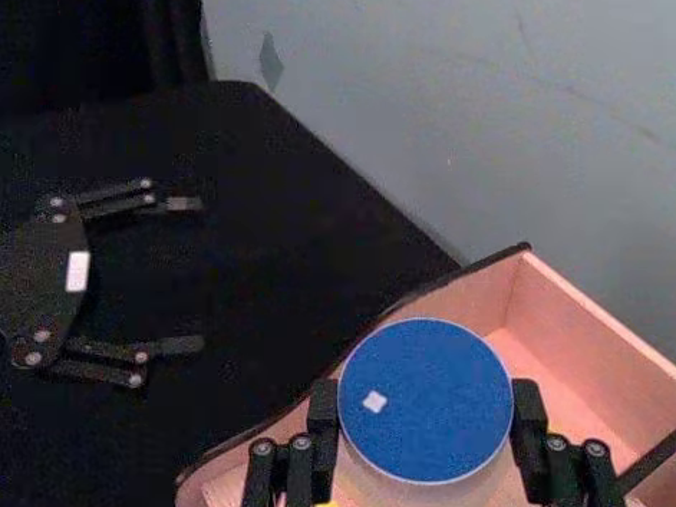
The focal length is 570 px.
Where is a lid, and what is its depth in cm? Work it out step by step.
Position in the image: (425, 398)
Endpoints: (338, 401), (513, 401)
Size in pixels = 513 - 338 = 175 px
Real size ≈ 4.7 cm
Distance = focal length × real size / size in pixels = 570 × 4.7 / 175 = 15.3 cm
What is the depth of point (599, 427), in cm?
26.7
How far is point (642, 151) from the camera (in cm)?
31.3
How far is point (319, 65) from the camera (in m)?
0.595
